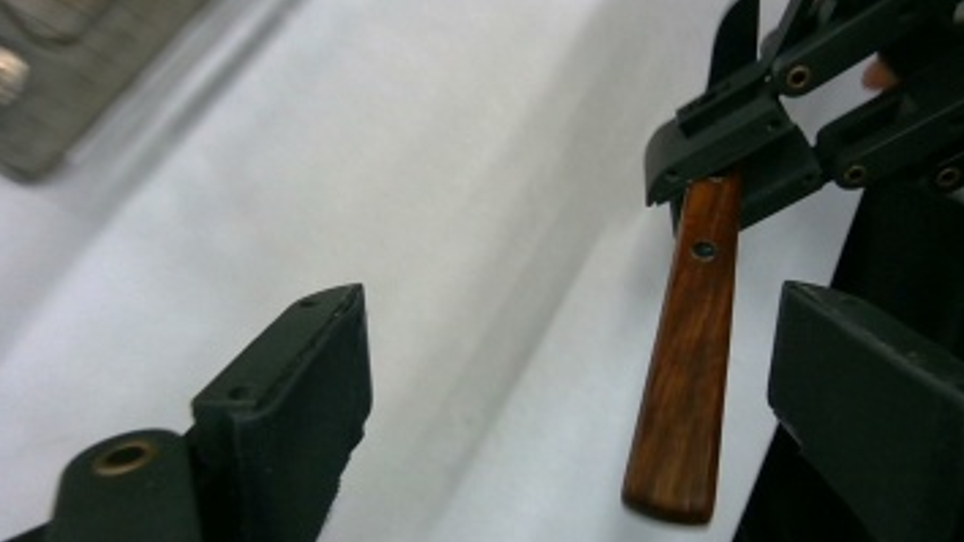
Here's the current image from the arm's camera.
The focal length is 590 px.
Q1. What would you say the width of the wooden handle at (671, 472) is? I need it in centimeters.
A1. I'd say 1.3 cm.

